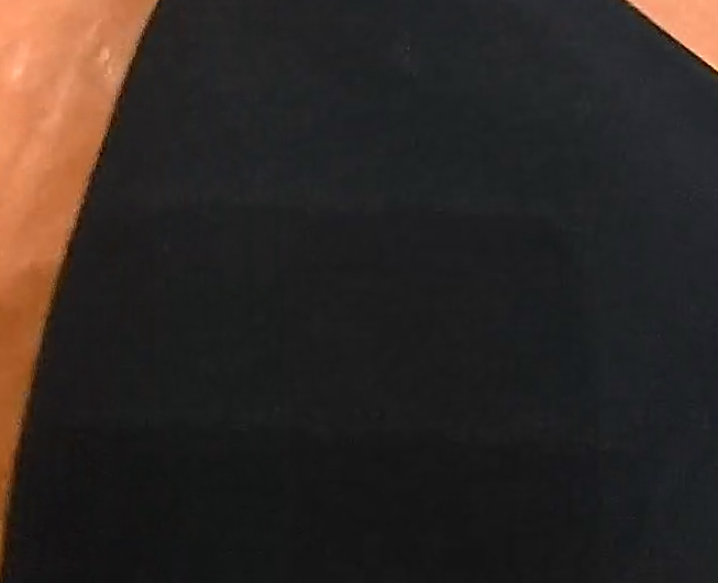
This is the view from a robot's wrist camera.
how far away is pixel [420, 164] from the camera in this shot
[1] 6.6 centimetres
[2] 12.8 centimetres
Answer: 2
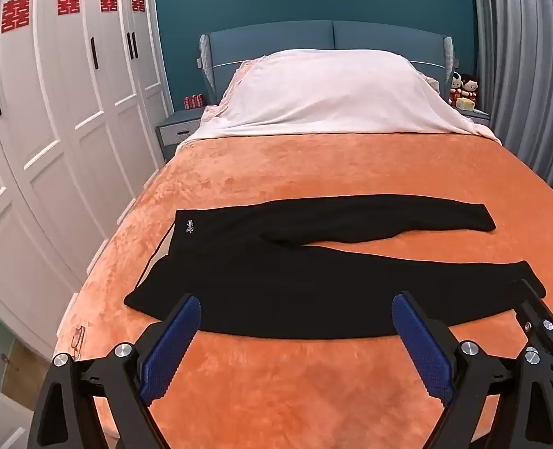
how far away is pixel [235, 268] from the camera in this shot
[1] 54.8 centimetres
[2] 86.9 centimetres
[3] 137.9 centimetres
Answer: 1
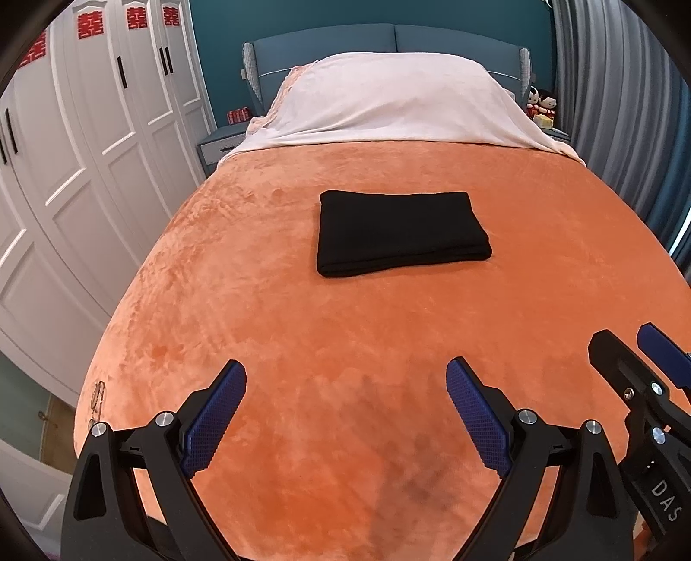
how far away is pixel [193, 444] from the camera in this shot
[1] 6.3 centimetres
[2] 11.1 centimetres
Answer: 1
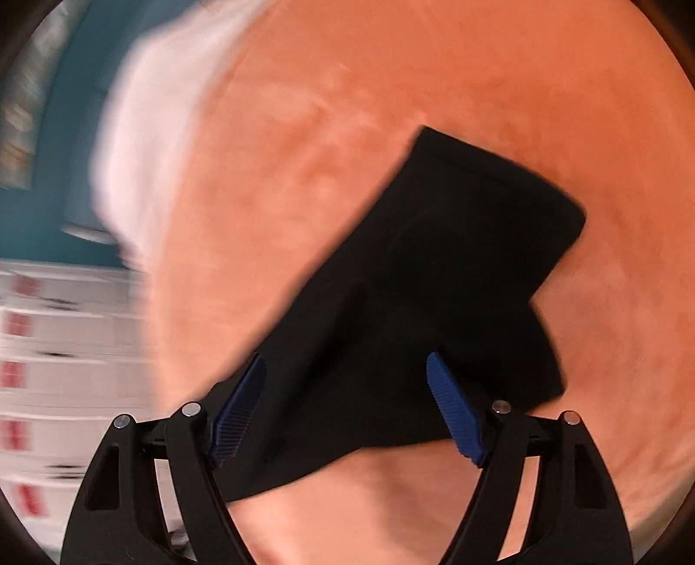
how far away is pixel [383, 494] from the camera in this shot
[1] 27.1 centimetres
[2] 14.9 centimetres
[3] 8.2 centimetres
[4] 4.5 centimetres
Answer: 2
